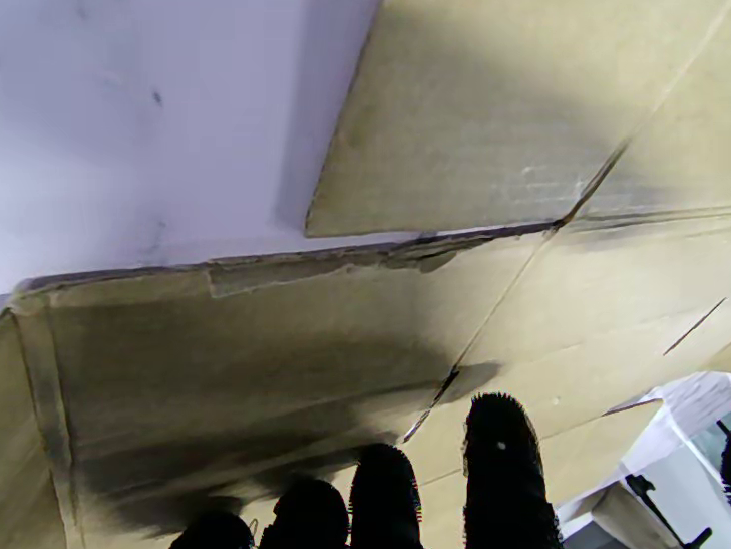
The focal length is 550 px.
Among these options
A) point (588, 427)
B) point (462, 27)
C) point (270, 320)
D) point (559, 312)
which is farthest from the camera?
point (588, 427)

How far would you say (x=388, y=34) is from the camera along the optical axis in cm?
6.8

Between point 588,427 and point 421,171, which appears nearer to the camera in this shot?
point 421,171

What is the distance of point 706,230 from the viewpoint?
147mm

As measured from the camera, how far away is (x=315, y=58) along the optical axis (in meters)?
0.068

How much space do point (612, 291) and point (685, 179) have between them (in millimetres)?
39

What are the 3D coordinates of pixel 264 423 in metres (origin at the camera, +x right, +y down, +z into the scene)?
(-0.020, 0.030, 0.108)

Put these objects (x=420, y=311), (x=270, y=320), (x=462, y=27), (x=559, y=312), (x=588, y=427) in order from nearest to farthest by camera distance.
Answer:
(x=462, y=27) → (x=270, y=320) → (x=420, y=311) → (x=559, y=312) → (x=588, y=427)

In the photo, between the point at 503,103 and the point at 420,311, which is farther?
the point at 420,311

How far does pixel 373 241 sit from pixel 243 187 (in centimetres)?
2.2

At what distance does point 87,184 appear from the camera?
0.065 m

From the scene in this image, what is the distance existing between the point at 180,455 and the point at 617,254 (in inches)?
4.24

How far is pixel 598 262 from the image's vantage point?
0.130 meters

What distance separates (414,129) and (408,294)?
0.036m

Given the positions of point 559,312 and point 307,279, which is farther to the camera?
point 559,312

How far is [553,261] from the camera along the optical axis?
0.119 meters

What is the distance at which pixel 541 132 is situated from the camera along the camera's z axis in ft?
0.282

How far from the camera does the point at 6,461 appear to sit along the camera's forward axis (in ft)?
0.249

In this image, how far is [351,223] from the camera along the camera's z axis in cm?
8.1

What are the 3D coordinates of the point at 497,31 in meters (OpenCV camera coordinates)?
(0.016, -0.029, 0.068)

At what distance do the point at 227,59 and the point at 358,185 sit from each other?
24 mm

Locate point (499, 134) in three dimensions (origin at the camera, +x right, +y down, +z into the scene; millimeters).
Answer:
(20, -20, 82)
